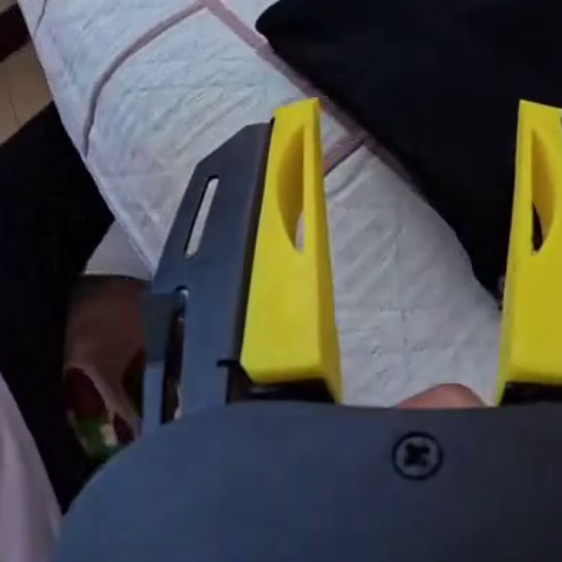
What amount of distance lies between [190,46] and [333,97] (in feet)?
0.442

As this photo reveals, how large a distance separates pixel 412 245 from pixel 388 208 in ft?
0.094

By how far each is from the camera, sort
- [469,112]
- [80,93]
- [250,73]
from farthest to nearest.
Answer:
1. [80,93]
2. [250,73]
3. [469,112]

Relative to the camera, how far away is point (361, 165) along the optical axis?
0.252 meters

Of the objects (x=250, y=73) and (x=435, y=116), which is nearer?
(x=435, y=116)

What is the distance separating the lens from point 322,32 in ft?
0.846

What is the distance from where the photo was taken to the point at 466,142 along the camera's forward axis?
22.1 cm

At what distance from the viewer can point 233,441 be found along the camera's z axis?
6.0 centimetres

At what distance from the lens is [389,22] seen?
243 millimetres

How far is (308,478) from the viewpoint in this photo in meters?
0.055

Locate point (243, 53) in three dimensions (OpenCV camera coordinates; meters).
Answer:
(-0.039, -0.170, 0.284)

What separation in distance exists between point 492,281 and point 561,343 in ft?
0.592

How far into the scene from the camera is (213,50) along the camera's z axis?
290mm

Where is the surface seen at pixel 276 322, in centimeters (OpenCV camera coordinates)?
(-0.1, 0.8, 7.6)

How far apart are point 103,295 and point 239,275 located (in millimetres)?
554

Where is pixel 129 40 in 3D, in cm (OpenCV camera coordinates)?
(-14.9, -19.2, 31.0)

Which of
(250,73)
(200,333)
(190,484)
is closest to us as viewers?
(190,484)

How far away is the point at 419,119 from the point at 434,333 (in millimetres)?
136

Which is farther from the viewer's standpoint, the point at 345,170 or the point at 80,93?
the point at 80,93

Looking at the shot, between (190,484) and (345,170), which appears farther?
(345,170)

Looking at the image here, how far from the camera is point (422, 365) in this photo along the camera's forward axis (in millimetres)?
230

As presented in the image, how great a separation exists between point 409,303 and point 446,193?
0.233ft

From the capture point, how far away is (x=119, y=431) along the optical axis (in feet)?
1.569
